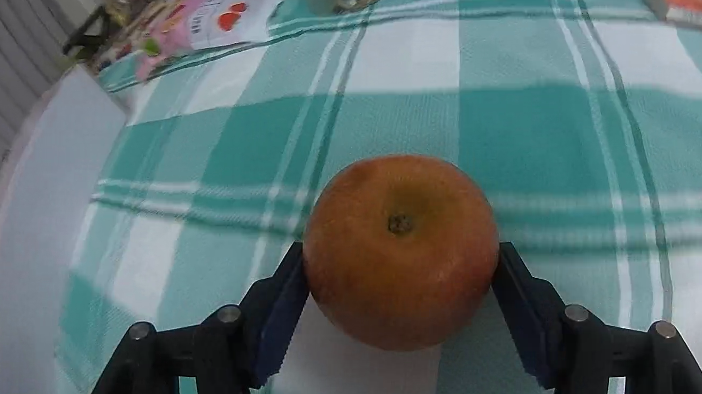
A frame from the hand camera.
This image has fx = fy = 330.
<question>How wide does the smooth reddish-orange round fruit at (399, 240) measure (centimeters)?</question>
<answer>5.9 centimeters.</answer>
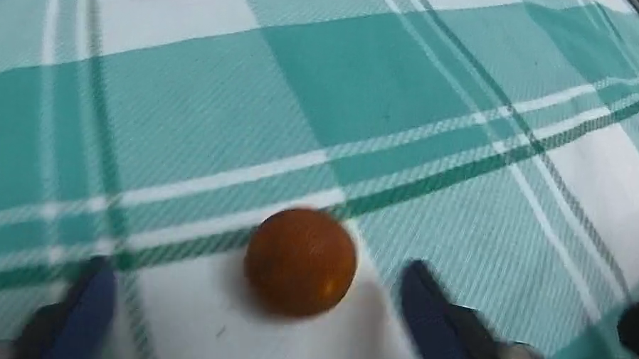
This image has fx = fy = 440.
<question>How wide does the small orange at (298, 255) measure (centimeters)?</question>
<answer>2.9 centimeters.</answer>
